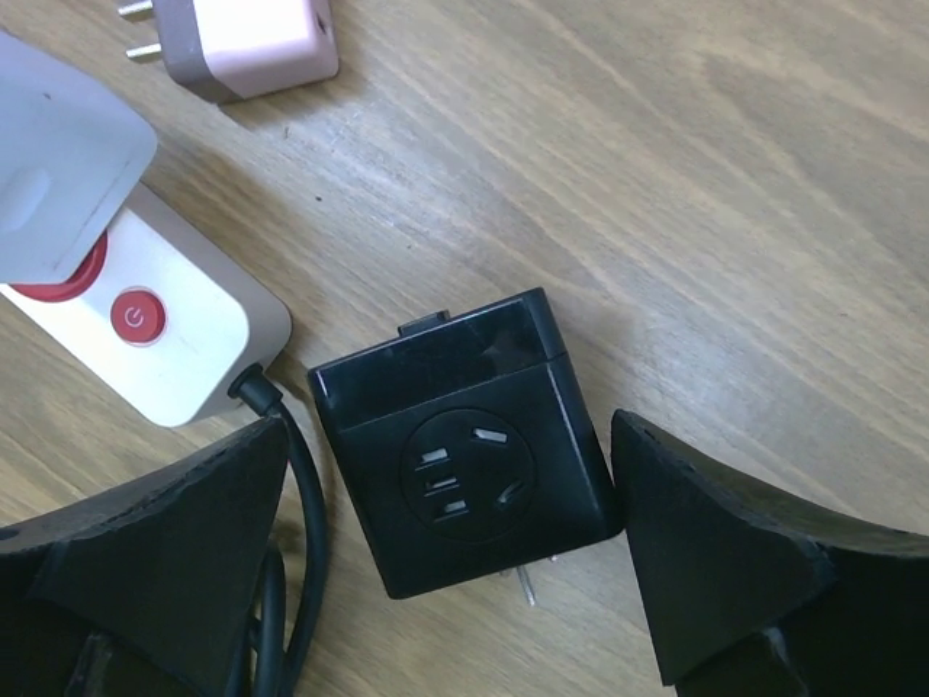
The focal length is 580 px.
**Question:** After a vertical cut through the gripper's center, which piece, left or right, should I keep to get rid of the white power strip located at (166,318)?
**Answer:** right

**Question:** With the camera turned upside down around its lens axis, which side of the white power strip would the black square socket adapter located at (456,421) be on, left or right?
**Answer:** left

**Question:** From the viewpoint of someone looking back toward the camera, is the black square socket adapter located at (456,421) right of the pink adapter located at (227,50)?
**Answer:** no

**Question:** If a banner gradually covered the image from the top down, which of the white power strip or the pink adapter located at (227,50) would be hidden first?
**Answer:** the pink adapter

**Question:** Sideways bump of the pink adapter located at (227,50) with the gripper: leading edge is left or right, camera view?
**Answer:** left

